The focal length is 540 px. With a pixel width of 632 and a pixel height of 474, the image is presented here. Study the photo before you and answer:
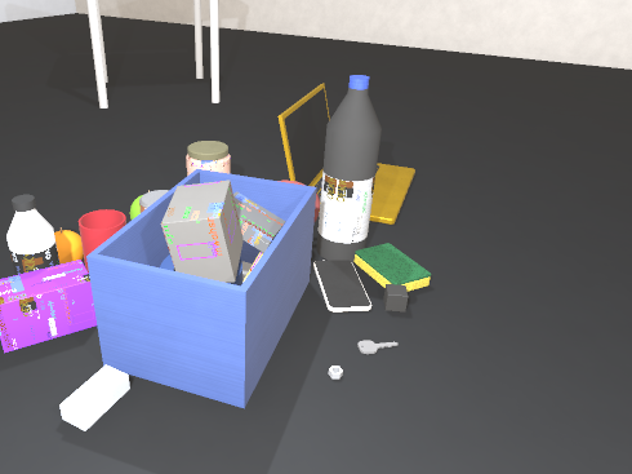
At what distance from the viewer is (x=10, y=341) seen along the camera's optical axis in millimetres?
686

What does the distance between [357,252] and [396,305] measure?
0.468ft

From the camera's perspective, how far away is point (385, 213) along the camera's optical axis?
1.13m

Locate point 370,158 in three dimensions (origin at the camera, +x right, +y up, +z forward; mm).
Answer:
(87, 125, 886)

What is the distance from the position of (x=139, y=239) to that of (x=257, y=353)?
8.62 inches

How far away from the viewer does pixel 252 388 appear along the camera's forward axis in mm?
666

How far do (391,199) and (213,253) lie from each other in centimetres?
60.8

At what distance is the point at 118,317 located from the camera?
635 millimetres

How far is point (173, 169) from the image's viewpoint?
4.258 feet

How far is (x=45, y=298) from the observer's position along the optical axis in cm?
69.0

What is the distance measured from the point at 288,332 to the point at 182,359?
188 mm

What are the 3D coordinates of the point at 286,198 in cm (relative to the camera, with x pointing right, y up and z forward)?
(-4.5, 5.9, 83.6)

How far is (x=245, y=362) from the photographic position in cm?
61.6

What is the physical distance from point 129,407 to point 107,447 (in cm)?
6.1

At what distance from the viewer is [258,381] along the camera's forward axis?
69.0cm

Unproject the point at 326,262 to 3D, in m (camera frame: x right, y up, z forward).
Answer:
(0.018, -0.045, 0.947)

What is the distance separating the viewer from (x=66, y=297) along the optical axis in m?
0.71
